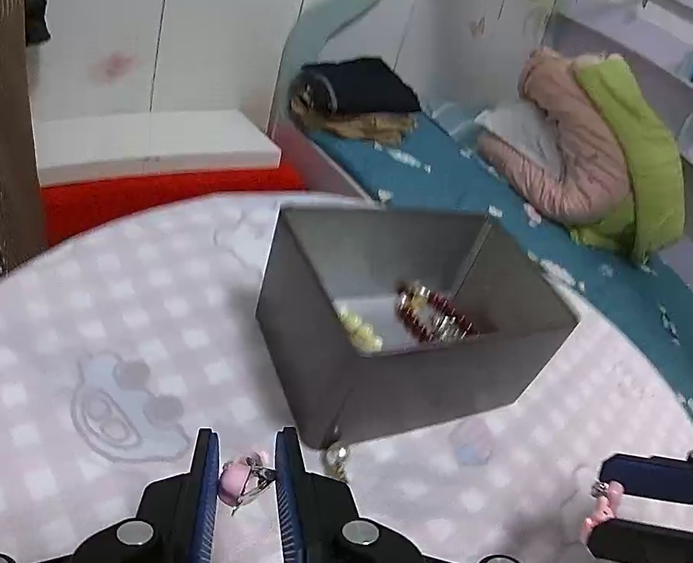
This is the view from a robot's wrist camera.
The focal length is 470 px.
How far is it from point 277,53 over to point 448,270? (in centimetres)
120.3 cm
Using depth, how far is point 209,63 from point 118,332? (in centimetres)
119.8 cm
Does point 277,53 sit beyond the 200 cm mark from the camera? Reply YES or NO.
NO
